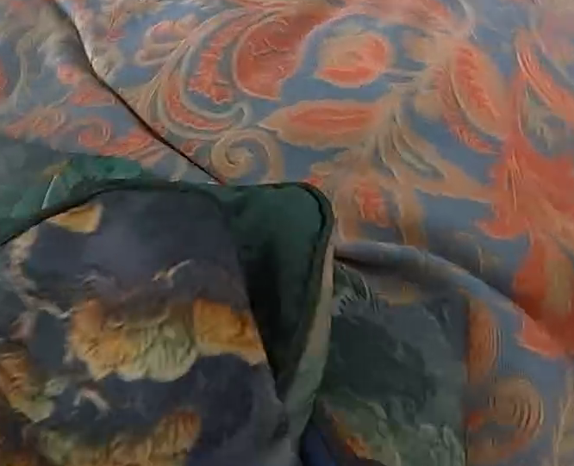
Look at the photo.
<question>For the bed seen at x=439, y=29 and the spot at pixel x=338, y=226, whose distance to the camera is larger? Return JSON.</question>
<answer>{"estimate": "bed seen at x=439, y=29"}</answer>
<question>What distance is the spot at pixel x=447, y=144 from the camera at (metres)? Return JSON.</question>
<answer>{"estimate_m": 0.223}</answer>
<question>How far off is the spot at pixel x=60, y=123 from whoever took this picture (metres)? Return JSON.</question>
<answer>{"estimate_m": 0.241}</answer>
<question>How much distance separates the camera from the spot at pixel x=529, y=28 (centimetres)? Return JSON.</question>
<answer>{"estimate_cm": 24.7}</answer>
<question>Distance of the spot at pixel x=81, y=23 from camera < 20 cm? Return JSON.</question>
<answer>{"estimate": false}</answer>
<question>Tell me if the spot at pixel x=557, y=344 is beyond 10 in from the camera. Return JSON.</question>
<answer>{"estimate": false}</answer>
